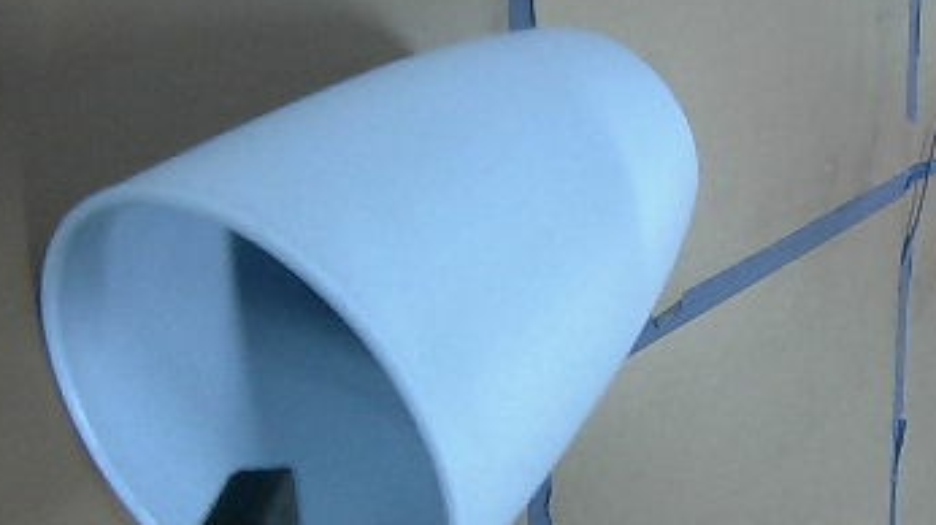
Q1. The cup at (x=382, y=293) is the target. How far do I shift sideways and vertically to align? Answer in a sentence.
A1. The gripper is lined up with the cup at (x=382, y=293) once it moves 38 millimetres left and 21 millimetres up.

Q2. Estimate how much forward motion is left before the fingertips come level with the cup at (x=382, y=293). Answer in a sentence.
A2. The forward distance from the fingertips along the gripper's pointing direction to the cup at (x=382, y=293) is 10 millimetres.

